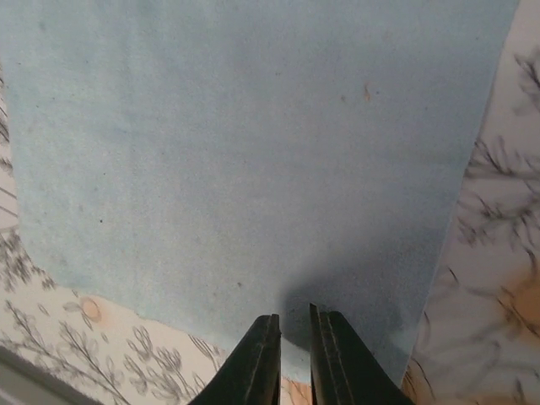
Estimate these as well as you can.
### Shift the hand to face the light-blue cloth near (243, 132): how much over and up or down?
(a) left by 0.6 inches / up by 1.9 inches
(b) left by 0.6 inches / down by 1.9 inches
(a) left by 0.6 inches / up by 1.9 inches

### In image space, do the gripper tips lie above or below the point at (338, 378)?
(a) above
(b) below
(a) above

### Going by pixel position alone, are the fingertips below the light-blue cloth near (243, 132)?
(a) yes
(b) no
(a) yes

